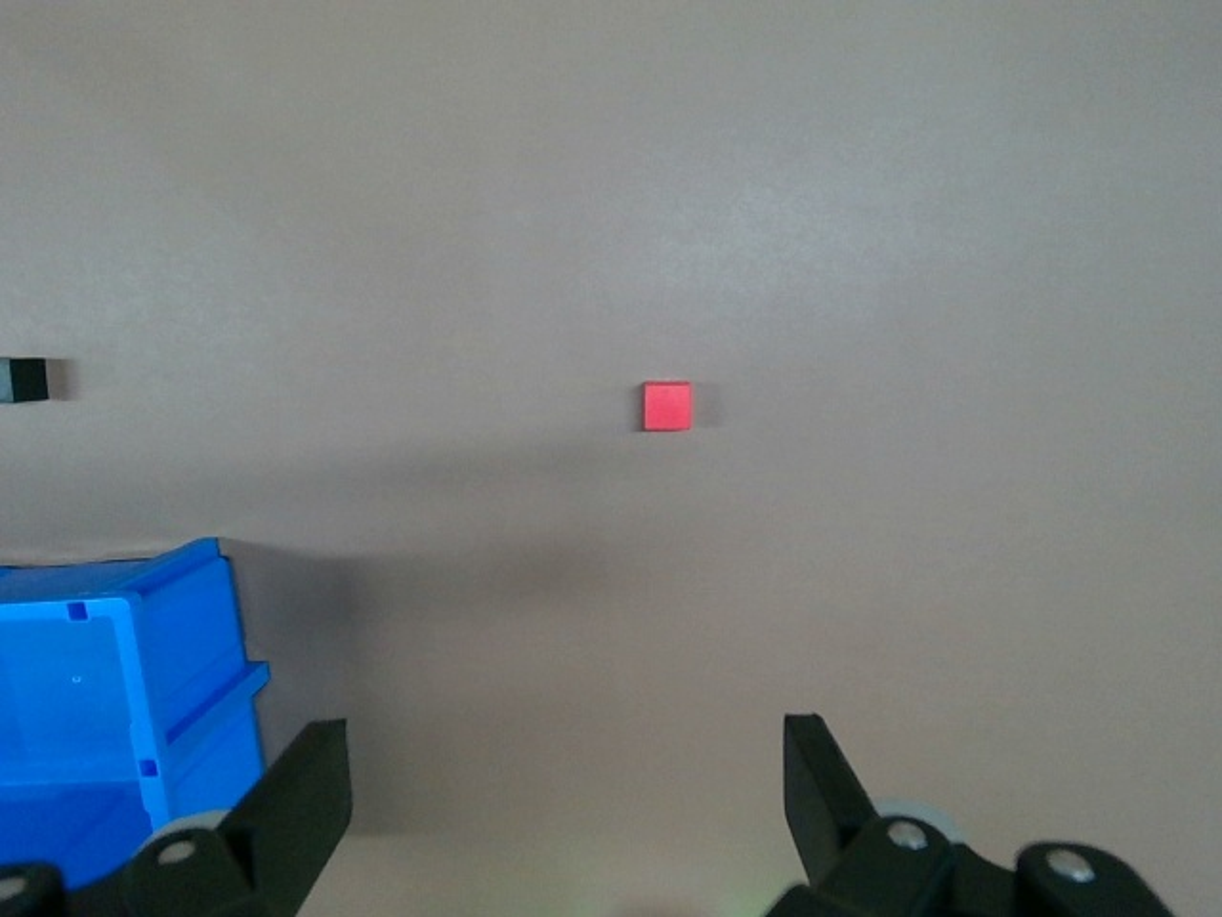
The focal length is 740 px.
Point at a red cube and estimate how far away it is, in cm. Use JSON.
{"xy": [667, 405], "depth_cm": 56.5}
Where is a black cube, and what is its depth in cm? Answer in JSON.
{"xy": [23, 379], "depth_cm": 59.1}
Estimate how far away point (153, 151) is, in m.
0.58
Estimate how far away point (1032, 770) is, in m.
0.63
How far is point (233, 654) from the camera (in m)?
0.63
